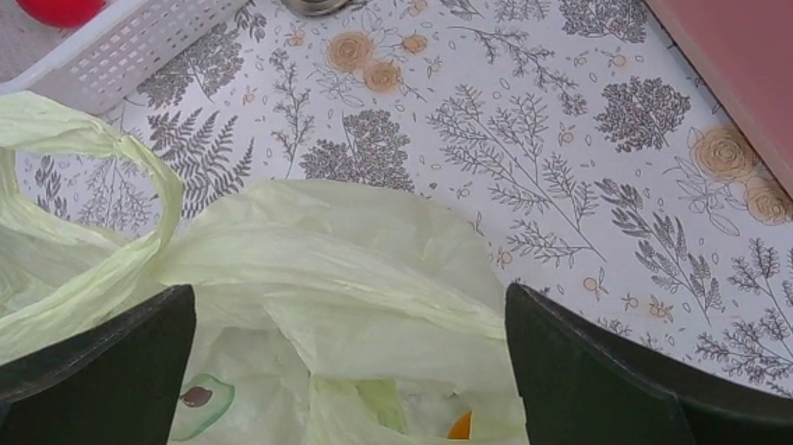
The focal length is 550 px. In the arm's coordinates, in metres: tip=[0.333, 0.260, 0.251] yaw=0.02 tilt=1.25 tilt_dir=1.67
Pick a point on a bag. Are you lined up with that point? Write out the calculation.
Bag: at (351, 334)
Spot straight below the gripper: (378, 326)
Error right in the image ≈ -0.011 m
Error up in the image ≈ -0.002 m
Image right, in the arm's axes = (cos(yaw), sin(yaw)) = (cos(0.02), sin(0.02)) = (1.000, 0.020)
Image up, in the arm's axes = (-sin(yaw), cos(yaw)) = (-0.020, 1.000)
Move = error right × image right + error up × image up = -0.011 × (1.000, 0.020) + (-0.002) × (-0.020, 1.000) = (-0.011, -0.002) m
Goal = tip + move = (0.333, 0.260) + (-0.011, -0.002) = (0.322, 0.258) m
Length of the move = √((-0.011)² + (-0.002)²) = 0.011 m
Lined up (within 0.02 m)? 0.011 < 0.02, so yes
